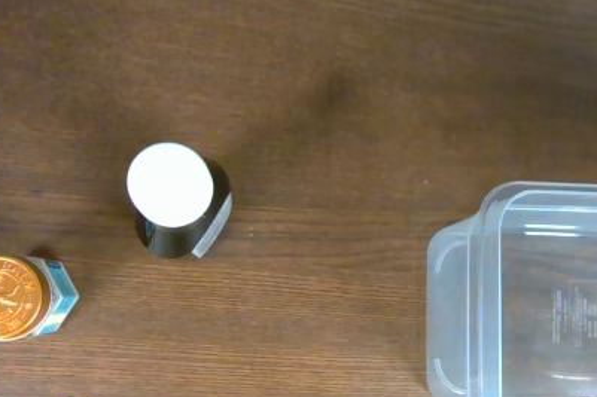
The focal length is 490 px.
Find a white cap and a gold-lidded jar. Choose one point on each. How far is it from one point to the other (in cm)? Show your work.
White cap: pixel (168, 174), depth ≈ 17.8 cm
Gold-lidded jar: pixel (0, 298), depth ≈ 21.6 cm
Offset across the image ≈ 10.2 cm
Depth offset = 21.6 − 17.8 = 3.8 cm
Total distance = √(offset across the image² + depth offset²) = √(10.2² + 3.8²) = 10.9 cm
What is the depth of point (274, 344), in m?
0.29
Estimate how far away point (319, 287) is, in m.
0.30
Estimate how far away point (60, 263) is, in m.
0.27
